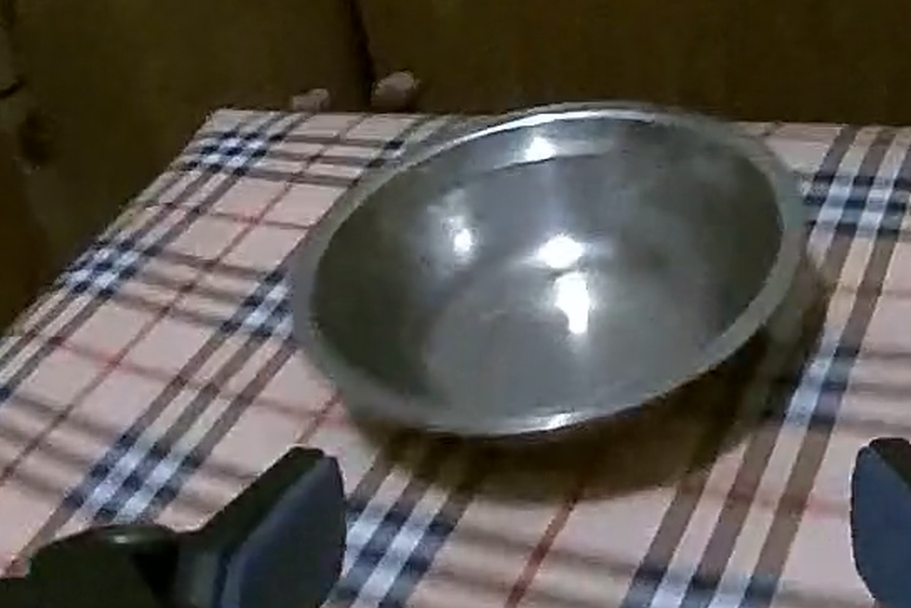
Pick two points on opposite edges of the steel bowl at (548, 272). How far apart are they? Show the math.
Actual size ≈ 16.8 cm
Edges: (292, 318), (804, 230)
Size in pixels = √((804 - 292)² + (318 - 230)²) = 520 px
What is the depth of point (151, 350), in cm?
47.4
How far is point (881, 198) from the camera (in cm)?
48.0
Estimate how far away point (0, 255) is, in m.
1.062
